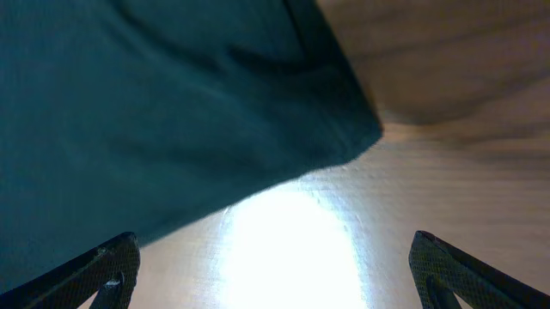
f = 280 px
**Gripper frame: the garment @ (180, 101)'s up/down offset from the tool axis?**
Around 2.7 centimetres up, I think.

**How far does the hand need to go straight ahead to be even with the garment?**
About 10.5 centimetres.

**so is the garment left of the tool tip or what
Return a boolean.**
true

